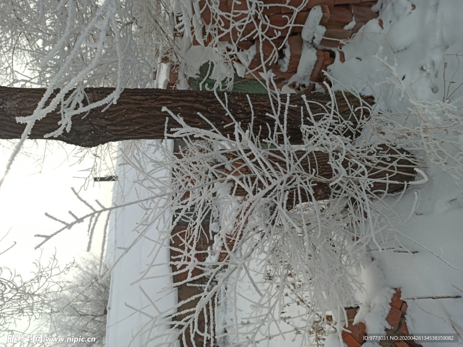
The tree trunk near (322, 173) has a depth from the camera of 1.94 metres.
The surface at (413, 229) has a depth from the camera of 2.01 metres.
The surface at (374, 44) has a depth from the camera of 2.25 metres.
The surface at (433, 173) has a depth from the camera of 1.96 metres.
The surface at (434, 6) has a depth from the camera of 2.04 metres.
The distance separating the tree trunk near (322, 173) and the surface at (434, 6) is roughly 1.14 metres.
From the surface at (433, 173) to the surface at (413, 229) it is 0.32 metres.
